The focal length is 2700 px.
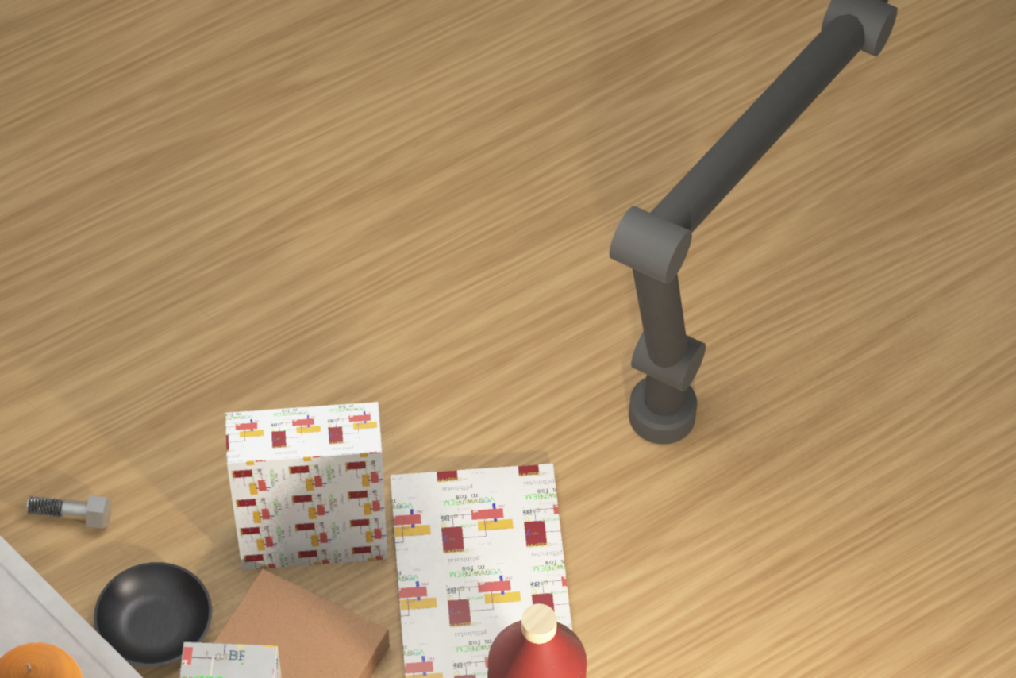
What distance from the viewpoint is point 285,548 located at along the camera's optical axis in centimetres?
267.5

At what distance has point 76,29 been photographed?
309.8cm

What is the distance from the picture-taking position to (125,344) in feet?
9.365

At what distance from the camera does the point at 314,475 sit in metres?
2.565

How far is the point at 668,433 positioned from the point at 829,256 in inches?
12.04

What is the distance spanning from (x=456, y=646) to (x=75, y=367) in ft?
1.717

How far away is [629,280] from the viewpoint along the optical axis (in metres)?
2.908

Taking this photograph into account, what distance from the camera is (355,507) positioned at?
2.622 metres

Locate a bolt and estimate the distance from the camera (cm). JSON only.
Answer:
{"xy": [73, 509], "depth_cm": 271.3}

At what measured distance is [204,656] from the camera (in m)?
2.485

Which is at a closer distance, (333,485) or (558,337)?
(333,485)

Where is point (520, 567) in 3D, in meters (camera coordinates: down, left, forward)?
(0.227, -0.012, 2.692)

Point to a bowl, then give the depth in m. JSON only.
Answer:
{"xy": [153, 613], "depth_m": 2.670}

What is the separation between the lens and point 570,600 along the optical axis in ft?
8.818

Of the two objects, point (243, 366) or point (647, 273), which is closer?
point (647, 273)

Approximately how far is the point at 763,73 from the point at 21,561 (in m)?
1.252

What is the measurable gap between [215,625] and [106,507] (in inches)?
6.53

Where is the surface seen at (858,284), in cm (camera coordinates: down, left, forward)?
(-5.9, -37.7, 290.8)

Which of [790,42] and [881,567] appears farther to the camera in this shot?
[790,42]
